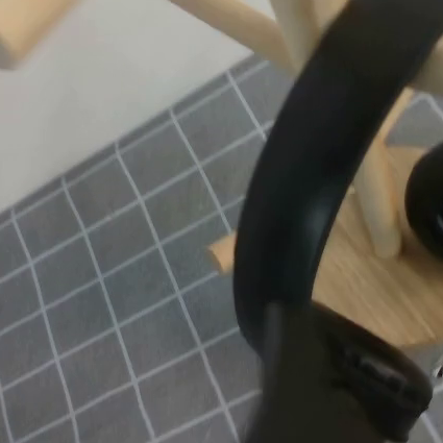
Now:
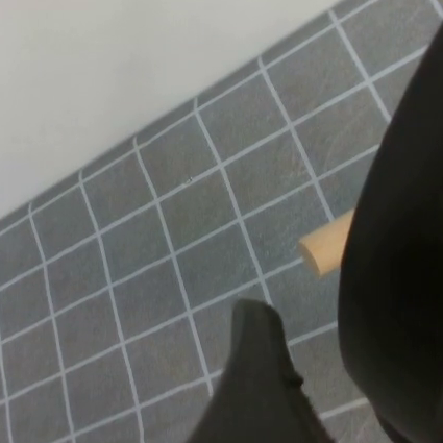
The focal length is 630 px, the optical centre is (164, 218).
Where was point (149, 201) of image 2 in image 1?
[77, 232]
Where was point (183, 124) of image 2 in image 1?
[107, 165]
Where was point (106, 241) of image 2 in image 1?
[39, 269]
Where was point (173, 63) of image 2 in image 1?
[98, 112]
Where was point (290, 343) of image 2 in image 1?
[203, 346]
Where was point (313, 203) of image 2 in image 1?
[219, 229]
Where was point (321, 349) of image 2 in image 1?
[230, 348]
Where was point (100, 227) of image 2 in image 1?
[33, 257]
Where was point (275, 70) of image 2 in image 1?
[184, 120]
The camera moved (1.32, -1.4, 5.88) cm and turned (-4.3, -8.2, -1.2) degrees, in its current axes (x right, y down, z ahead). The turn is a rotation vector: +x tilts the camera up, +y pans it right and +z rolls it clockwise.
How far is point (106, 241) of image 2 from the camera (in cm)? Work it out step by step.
Match in image 1: (39, 269)
Lens distortion: small
Corrected for the turn = (39, 269) rotated by (4.3, 8.2, 1.2) degrees = (130, 219)
Disparity in x = 130 - 106 = 24 px
Pixels from centre = 130 - 164 = -34 px
Depth = (focal length * move right - pixels from centre * move ahead) / disparity = (630 * 1.32 - (-34) * 5.88) / 24 = (831.6 - (-199.92)) / 24 = 1031.52 / 24 = 43.0 cm
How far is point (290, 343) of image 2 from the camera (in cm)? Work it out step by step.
Match in image 1: (203, 346)
Lens distortion: small
Corrected for the turn = (203, 346) rotated by (4.3, 8.2, 1.2) degrees = (292, 301)
Disparity in y = 301 - 343 = -42 px
Pixels from centre = 301 - 218 = 83 px
Depth = (focal length * move down - pixels from centre * move ahead) / disparity = (630 * (-1.4) - 83 * 5.88) / (-42) = (-882 - 488.04) / (-42) = -1370.04 / (-42) = 32.6 cm
